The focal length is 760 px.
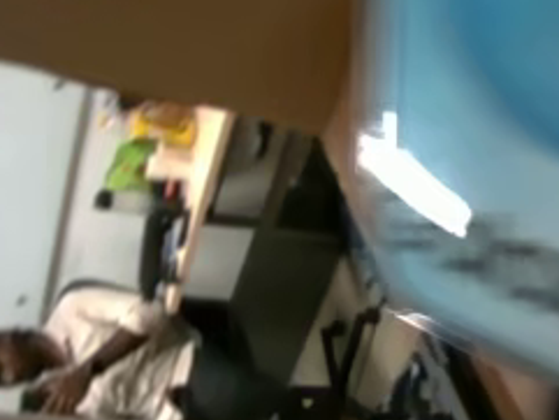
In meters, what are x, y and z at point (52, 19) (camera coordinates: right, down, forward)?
(-0.228, -0.198, 0.827)

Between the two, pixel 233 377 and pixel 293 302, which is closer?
pixel 233 377

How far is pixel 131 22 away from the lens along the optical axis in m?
0.830

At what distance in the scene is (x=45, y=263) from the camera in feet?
9.676

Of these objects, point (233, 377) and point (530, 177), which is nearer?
point (530, 177)

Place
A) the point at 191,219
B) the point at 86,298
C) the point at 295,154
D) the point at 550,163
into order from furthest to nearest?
the point at 86,298 > the point at 295,154 > the point at 191,219 > the point at 550,163

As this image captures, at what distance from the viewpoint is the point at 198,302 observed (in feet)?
8.876

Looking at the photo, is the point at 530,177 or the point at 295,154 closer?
the point at 530,177

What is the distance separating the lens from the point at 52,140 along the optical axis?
271.5cm

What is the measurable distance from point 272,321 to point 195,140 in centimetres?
82.8

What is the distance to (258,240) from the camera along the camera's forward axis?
2.732m

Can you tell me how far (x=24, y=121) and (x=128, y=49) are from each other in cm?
194.7

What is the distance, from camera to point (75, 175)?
9.050ft

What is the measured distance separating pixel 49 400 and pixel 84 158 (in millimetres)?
775

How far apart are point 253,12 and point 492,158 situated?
0.783 m

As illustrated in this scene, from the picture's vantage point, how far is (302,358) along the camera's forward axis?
2978mm

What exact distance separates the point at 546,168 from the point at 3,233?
2.959 meters

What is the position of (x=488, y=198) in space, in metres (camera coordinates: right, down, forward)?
(0.022, -0.001, 0.078)

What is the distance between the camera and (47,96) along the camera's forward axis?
8.665 ft

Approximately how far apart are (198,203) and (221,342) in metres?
0.525

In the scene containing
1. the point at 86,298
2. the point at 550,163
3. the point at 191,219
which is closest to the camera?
the point at 550,163

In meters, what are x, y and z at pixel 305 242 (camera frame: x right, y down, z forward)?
(0.103, 0.114, 2.755)

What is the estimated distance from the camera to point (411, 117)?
0.086 metres
